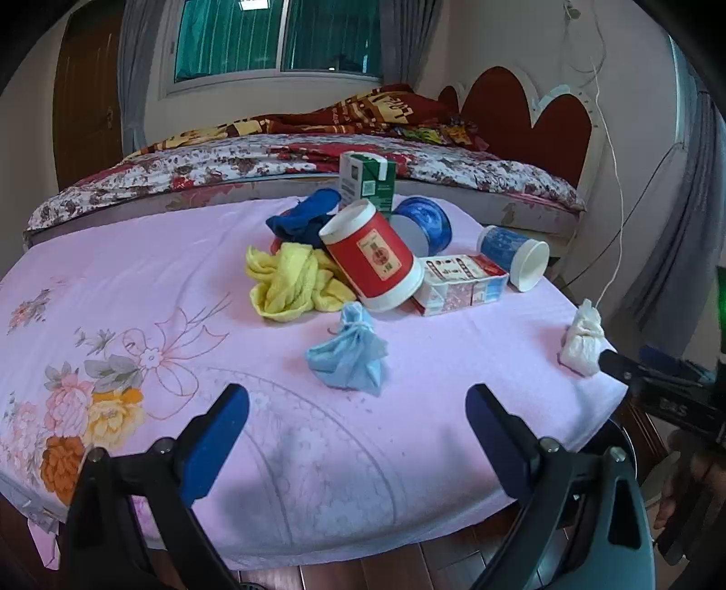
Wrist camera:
- Give me the range from the camera to pixel [521, 387].
- Depth: 19.8 centimeters.
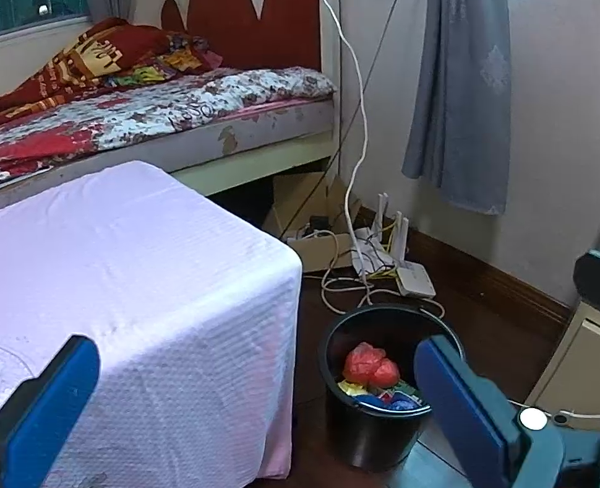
- Give me the range from the camera to pixel [154, 387].
- Depth: 35.3 centimeters.
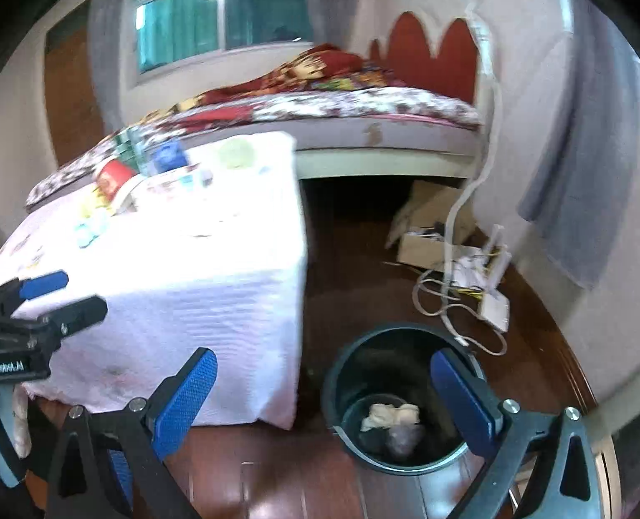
- Give me the range from the camera to pixel [280, 207].
- Depth: 27.6 centimeters.
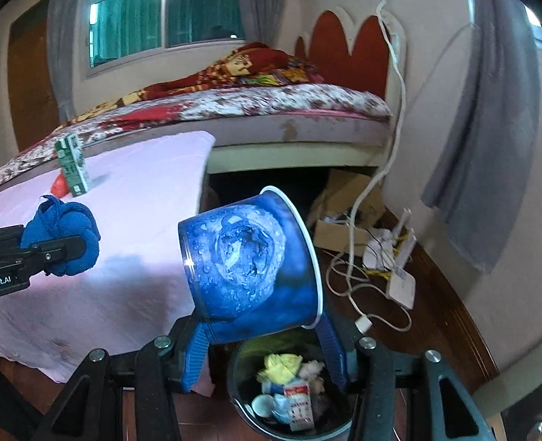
- Give me the range from the camera to pixel [389, 302].
- Depth: 67.2 centimeters.
